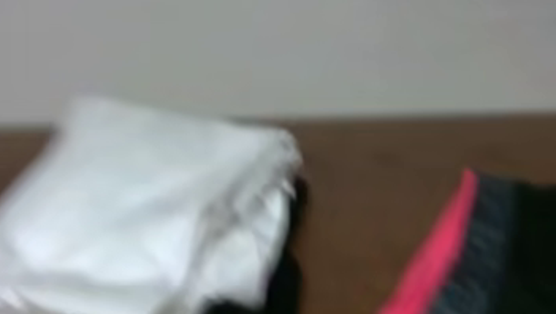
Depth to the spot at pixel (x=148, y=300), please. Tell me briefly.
The camera is 280mm from the spot at pixel (x=148, y=300).
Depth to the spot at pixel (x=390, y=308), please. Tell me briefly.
Somewhere near 338mm.
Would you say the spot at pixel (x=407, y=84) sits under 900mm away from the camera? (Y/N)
Y.
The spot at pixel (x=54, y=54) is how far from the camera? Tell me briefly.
Depth: 612mm.
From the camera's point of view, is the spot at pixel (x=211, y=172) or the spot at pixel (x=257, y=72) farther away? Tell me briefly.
I'd go with the spot at pixel (x=257, y=72).
